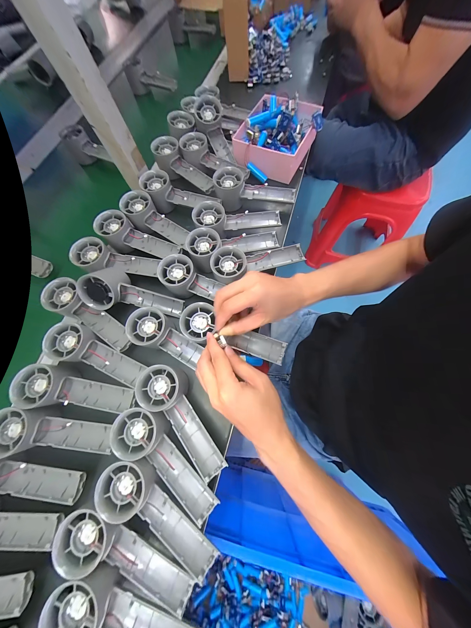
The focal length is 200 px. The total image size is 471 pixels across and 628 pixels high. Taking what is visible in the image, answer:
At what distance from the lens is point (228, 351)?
0.260 m

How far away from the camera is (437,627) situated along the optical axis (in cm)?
16.9

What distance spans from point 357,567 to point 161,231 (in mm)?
532

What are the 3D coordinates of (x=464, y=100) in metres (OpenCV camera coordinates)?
(0.591, -0.552, 0.513)

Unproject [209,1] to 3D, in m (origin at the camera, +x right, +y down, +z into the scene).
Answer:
(-0.095, -1.124, 0.713)

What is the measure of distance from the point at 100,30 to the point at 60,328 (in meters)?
1.326

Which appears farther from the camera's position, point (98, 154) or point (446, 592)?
point (98, 154)

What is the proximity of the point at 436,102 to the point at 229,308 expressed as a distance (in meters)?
0.795

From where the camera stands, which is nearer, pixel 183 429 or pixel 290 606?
pixel 183 429

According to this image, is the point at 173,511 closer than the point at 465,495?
No

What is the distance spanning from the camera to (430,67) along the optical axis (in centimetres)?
45.3

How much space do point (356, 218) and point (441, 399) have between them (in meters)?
0.864

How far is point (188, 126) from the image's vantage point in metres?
0.431

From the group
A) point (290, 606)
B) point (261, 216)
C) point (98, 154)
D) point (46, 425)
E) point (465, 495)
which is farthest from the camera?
point (290, 606)

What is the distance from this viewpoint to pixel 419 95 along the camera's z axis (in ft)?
1.611

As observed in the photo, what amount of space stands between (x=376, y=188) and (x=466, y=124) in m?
0.231

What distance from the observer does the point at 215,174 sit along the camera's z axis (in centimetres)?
36.8

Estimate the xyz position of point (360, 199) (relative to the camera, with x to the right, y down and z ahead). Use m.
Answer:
(0.509, -0.466, 0.808)

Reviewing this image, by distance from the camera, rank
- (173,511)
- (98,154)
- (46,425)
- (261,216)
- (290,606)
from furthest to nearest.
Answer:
1. (290,606)
2. (98,154)
3. (261,216)
4. (46,425)
5. (173,511)

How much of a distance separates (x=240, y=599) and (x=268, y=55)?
1421mm

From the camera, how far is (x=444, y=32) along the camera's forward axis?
419 mm

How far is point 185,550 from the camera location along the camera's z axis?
232 millimetres

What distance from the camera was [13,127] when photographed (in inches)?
30.65
